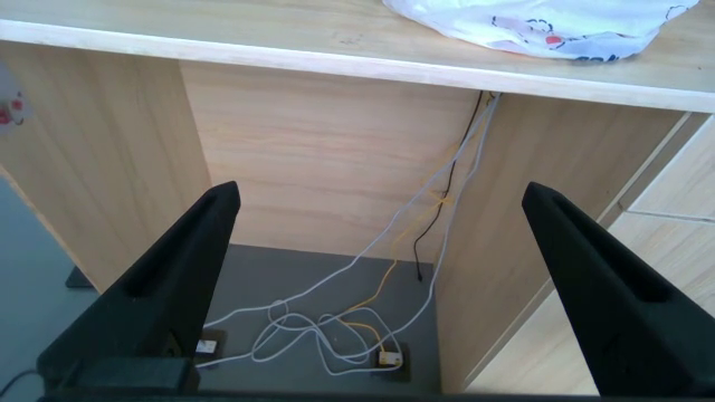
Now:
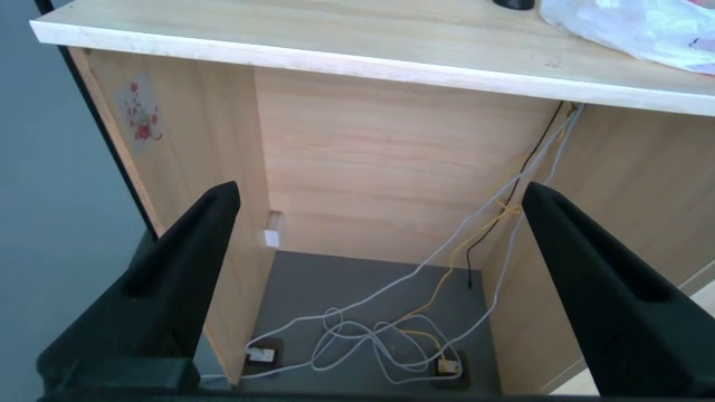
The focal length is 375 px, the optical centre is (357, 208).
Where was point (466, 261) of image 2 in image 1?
[413, 254]
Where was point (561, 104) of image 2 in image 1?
[481, 94]
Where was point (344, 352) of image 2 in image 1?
[286, 343]
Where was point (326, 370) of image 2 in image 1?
[266, 361]
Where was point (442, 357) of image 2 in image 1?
[382, 349]
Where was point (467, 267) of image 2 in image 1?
[415, 260]
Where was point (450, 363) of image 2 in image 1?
[391, 355]
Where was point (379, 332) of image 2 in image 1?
[323, 324]
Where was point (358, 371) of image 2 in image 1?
[298, 362]
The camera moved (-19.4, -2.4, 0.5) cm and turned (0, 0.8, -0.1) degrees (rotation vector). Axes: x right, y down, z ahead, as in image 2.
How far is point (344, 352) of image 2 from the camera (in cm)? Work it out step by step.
Same point in image 1: (286, 343)
Lens distortion: small
With the camera's turn undone = (286, 343) rotated by (0, -0.8, 0.1) degrees = (280, 343)
Disparity in x = 280 - 344 = -64 px
Pixels from centre = 280 - 357 = -77 px
Depth = (focal length * move right - pixels from centre * move ahead) / disparity = (375 * (-19.4) - (-77) * 0.5) / (-64) = (-7275 - (-38.5)) / (-64) = -7236.5 / (-64) = 113.1 cm
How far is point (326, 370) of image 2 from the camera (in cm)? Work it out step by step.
Same point in image 1: (266, 361)
Lens distortion: small
With the camera's turn undone = (266, 361) rotated by (0, -0.8, 0.1) degrees = (260, 361)
Disparity in x = 260 - 326 = -66 px
Pixels from centre = 260 - 357 = -97 px
Depth = (focal length * move right - pixels from centre * move ahead) / disparity = (375 * (-19.4) - (-97) * 0.5) / (-66) = (-7275 - (-48.5)) / (-66) = -7226.5 / (-66) = 109.5 cm
